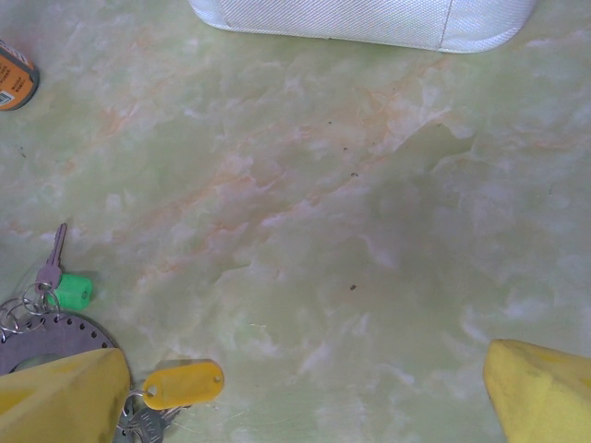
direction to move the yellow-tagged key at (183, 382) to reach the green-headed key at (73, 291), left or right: left
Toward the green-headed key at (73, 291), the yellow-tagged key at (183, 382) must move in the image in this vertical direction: up.
